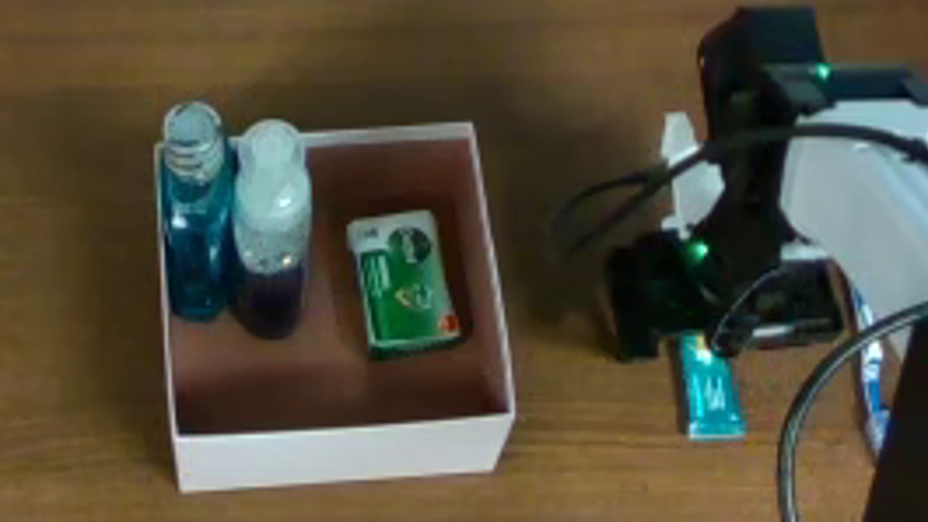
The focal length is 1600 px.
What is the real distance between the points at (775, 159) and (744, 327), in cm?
16.6
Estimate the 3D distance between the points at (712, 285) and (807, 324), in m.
0.064
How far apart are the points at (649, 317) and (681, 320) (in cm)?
1.7
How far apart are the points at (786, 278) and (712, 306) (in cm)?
4.9
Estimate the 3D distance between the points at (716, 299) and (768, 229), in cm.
8.4
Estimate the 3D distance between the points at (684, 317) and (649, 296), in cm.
2.2
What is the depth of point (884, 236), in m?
0.639
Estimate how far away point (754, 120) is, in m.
0.732
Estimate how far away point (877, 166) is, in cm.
65.6
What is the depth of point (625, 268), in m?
0.916
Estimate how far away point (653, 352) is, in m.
0.903
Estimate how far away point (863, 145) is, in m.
0.672
